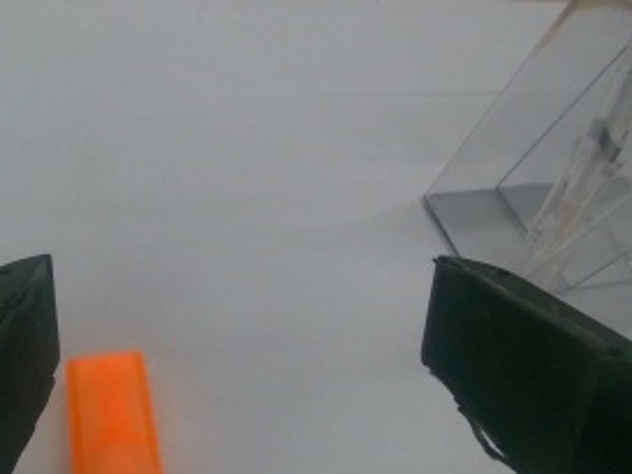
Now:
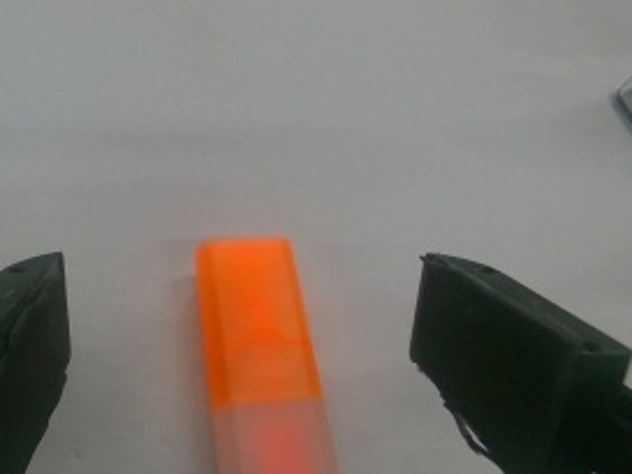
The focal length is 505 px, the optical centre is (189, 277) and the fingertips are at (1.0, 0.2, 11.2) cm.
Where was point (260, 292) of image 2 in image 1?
[114, 398]
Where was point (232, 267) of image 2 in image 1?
[92, 378]
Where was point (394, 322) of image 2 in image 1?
[240, 412]
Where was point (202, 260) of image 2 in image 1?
[69, 372]
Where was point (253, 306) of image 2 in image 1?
[107, 410]
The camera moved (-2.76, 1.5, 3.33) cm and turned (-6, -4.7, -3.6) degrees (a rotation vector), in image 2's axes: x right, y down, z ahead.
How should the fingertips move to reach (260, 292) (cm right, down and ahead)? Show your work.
Match in image 1: (114, 398)
Lens distortion: small
Without the rotation = (114, 398) rotated by (6, 4.7, 3.6) degrees = (151, 339)
Disparity in x = 151 - 260 = -109 px
Pixels from centre = 151 - 189 = -38 px
Depth = (focal length * move right - pixels from centre * move ahead) / disparity = (505 * (-2.76) - (-38) * 3.33) / (-109) = (-1393.8 - (-126.54)) / (-109) = -1267.26 / (-109) = 11.6 cm
Right of the camera = (x - centre x) * depth / focal length = (260 - 189) * 11.6 / 505 = 1.6 cm
Down from the camera = (y - centre y) * depth / focal length = (292 - 277) * 11.6 / 505 = 0.3 cm
Offset = (right, down, depth) - fingertips = (1.6, 0.3, 11.6) - (1.0, 0.2, 11.2) = (0.6, 0.1, 0.4) cm
Between the fingers? yes
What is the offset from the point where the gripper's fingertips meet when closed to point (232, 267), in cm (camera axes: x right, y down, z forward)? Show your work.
Match in image 1: (92, 378)
Lens distortion: small
Without the rotation = (92, 378) rotated by (6, 4.7, 3.6) degrees = (131, 318)
Disparity in x = 131 - 232 = -101 px
Pixels from centre = 131 - 189 = -58 px
Depth = (focal length * move right - pixels from centre * move ahead) / disparity = (505 * (-2.76) - (-58) * 3.33) / (-101) = (-1393.8 - (-193.14)) / (-101) = -1200.66 / (-101) = 11.9 cm
Right of the camera = (x - centre x) * depth / focal length = (232 - 189) * 11.9 / 505 = 1.0 cm
Down from the camera = (y - centre y) * depth / focal length = (267 - 277) * 11.9 / 505 = -0.2 cm
Offset = (right, down, depth) - fingertips = (1.0, -0.2, 11.9) - (1.0, 0.2, 11.2) = (0.0, -0.4, 0.7) cm
Between the fingers? maybe
